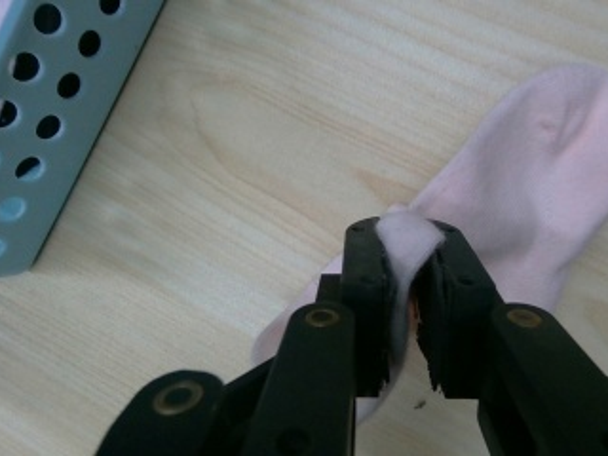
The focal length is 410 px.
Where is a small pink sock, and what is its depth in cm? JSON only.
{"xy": [544, 170], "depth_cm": 11.4}
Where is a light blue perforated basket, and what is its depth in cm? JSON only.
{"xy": [38, 99], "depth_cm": 12.4}
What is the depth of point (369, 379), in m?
0.079
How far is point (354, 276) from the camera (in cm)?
8.0
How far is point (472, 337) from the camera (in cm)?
7.6
